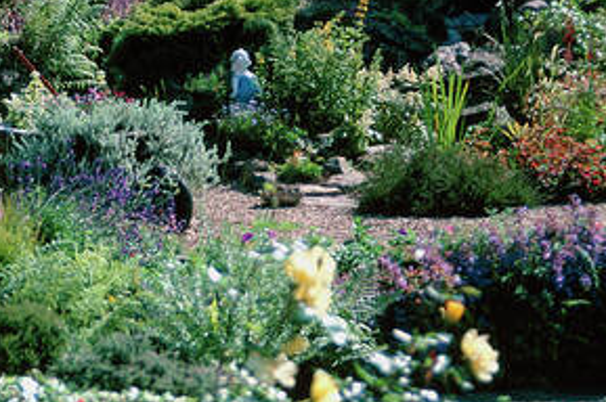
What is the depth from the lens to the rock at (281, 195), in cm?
900.0
